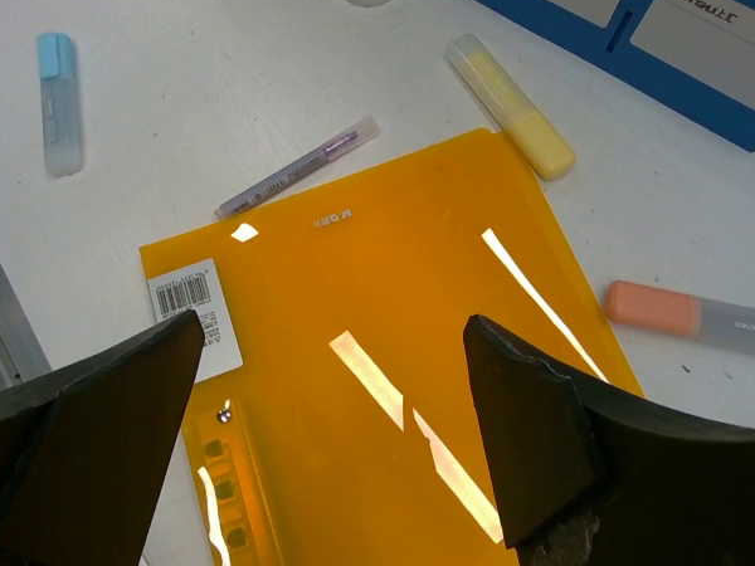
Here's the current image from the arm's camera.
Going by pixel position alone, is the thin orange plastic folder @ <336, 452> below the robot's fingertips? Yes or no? yes
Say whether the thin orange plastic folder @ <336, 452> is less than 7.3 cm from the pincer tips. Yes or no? no
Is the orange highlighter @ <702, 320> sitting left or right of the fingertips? right
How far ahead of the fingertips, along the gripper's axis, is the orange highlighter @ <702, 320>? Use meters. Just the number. 0.064
